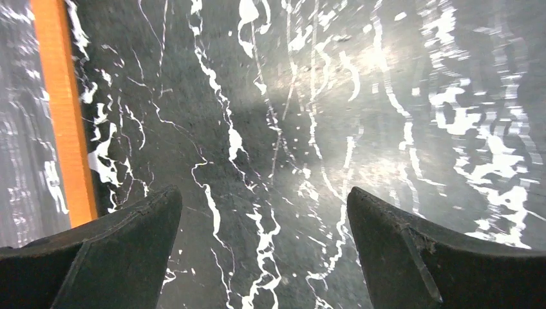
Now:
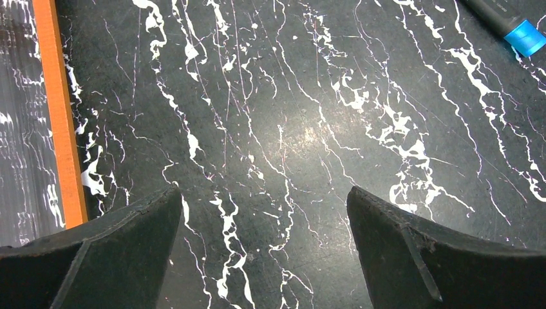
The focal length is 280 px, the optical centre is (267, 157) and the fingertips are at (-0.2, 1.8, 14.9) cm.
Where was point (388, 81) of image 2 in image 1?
[508, 105]
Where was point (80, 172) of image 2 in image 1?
[86, 153]
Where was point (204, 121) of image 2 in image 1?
[253, 116]
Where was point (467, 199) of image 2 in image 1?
out of view
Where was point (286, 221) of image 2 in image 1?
[333, 251]
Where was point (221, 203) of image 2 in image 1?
[260, 219]
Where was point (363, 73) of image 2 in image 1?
[482, 87]
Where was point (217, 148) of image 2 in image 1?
[265, 153]
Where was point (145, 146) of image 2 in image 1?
[171, 134]
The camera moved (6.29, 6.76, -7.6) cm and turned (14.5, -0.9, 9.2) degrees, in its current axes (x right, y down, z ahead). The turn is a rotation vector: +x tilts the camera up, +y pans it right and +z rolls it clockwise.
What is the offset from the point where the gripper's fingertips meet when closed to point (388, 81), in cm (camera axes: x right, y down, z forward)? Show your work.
Match in image 1: (508, 105)
Lens distortion: small
With the camera's turn undone = (508, 105) rotated by (-14.5, 0.9, -9.2) degrees = (502, 139)
Disparity in x = 502 - 388 = 114 px
Pixels from centre = 502 - 267 = 235 px
Depth = (focal length * move right - pixels from centre * move ahead) / disparity = (280 * 6.29 - 235 * (-7.6)) / 114 = (1761.2 - (-1786)) / 114 = 3547.2 / 114 = 31.1 cm
Right of the camera = (x - centre x) * depth / focal length = (388 - 267) * 31.1 / 280 = 13.4 cm
Down from the camera = (y - centre y) * depth / focal length = (81 - 157) * 31.1 / 280 = -8.4 cm
From the fingertips = (right, down, depth) - fingertips = (13.4, -8.4, 31.1) - (-0.2, 1.8, 14.9) = (13.6, -10.2, 16.2) cm
Would closing now pinch that exact spot? no
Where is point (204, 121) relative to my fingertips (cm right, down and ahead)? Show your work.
Match in image 1: (253, 116)
Lens distortion: small
With the camera's turn undone = (253, 116) rotated by (-14.5, 0.9, -9.2) degrees = (257, 189)
Disparity in y = 189 - 121 = 68 px
Pixels from centre = 189 - 157 = 32 px
Depth = (focal length * move down - pixels from centre * move ahead) / disparity = (280 * 6.76 - 32 * (-7.6)) / 68 = (1892.8 - (-243.2)) / 68 = 2136 / 68 = 31.4 cm
Right of the camera = (x - centre x) * depth / focal length = (204 - 267) * 31.4 / 280 = -7.1 cm
Down from the camera = (y - centre y) * depth / focal length = (121 - 157) * 31.4 / 280 = -4.0 cm
From the fingertips = (right, down, depth) - fingertips = (-7.1, -4.0, 31.4) - (-0.2, 1.8, 14.9) = (-6.9, -5.8, 16.5) cm
Would closing now pinch that exact spot? no
